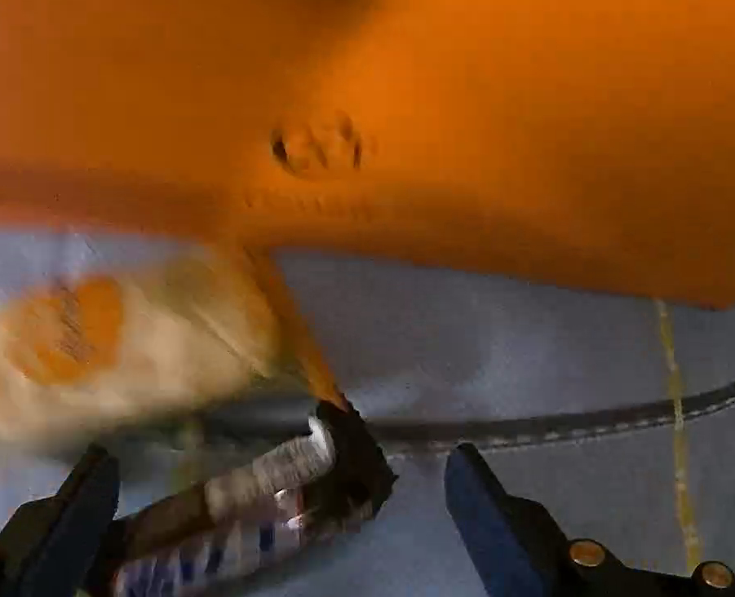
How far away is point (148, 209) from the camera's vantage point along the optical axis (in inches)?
4.28

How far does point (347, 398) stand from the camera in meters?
0.131

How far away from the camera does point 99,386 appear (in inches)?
3.78

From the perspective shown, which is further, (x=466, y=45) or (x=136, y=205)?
(x=136, y=205)

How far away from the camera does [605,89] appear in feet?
0.238

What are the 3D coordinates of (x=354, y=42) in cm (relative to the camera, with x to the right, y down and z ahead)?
(-0.1, -3.7, 6.7)

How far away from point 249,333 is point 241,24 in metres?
0.067

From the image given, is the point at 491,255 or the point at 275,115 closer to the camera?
the point at 275,115

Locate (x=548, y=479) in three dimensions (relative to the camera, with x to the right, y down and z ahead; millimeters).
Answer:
(53, 50, 131)

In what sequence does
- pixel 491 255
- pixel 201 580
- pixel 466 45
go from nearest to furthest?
pixel 466 45 → pixel 201 580 → pixel 491 255

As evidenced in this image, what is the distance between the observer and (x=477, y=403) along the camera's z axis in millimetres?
136

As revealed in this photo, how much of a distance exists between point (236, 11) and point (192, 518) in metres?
0.094

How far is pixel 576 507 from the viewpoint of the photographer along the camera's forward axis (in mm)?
128

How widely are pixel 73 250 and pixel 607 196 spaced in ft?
0.478

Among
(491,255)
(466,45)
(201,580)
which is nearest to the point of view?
(466,45)

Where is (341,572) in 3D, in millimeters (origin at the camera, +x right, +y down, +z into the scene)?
(-4, 68, 112)

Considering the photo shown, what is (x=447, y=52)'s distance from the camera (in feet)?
0.226

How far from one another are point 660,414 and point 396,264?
10.2cm

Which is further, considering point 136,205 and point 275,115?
point 136,205

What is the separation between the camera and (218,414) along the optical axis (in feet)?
0.405

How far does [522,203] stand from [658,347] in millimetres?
91

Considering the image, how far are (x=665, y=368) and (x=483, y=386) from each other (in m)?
0.072

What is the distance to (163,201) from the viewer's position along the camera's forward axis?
10.6 centimetres
